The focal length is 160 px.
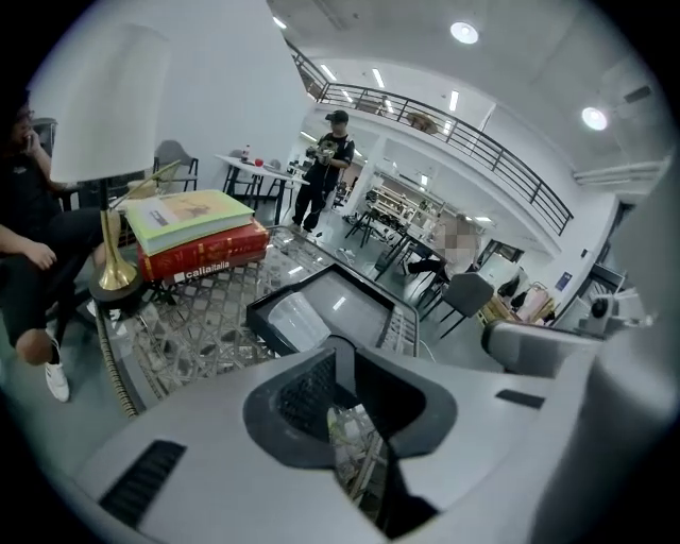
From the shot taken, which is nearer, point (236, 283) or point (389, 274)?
point (236, 283)

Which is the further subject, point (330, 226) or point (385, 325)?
point (330, 226)

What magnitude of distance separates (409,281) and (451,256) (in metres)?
0.851

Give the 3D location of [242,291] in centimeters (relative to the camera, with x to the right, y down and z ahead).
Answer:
(-20.9, 4.3, 30.9)

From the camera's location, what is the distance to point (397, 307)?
492mm

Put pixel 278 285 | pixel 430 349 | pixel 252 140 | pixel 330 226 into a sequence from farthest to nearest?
pixel 330 226
pixel 252 140
pixel 430 349
pixel 278 285

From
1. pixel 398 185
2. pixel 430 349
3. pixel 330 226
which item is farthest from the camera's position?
pixel 398 185

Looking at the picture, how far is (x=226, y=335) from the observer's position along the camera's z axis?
221 millimetres

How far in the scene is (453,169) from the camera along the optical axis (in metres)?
2.792

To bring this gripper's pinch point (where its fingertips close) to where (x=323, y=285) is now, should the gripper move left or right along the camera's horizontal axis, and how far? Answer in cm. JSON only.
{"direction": "left", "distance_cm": 5.4}

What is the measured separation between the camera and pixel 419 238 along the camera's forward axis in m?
1.789

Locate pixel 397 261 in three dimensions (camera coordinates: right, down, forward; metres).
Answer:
(1.098, -0.187, 3.011)

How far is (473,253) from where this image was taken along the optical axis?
1.725m

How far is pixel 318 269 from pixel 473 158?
4352 millimetres

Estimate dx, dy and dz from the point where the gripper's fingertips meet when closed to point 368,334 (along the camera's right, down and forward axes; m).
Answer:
(0.051, 0.085, 0.228)

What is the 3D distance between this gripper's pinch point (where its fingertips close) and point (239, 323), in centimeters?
23.8

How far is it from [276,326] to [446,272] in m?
2.252

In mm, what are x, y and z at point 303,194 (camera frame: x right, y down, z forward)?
(-468, -948, 1847)

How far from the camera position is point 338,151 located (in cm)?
149.6

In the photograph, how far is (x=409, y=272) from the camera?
2622 mm

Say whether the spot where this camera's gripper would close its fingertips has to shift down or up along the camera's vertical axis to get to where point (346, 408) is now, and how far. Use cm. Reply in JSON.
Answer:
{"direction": "down", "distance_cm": 15.3}

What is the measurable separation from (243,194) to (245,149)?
1.342 m

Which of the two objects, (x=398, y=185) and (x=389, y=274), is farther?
(x=398, y=185)

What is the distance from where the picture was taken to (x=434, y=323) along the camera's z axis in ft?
5.881

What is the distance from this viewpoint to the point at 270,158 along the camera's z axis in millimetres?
2365

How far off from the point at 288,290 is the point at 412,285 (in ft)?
8.210

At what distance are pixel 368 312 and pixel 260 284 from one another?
0.271 metres
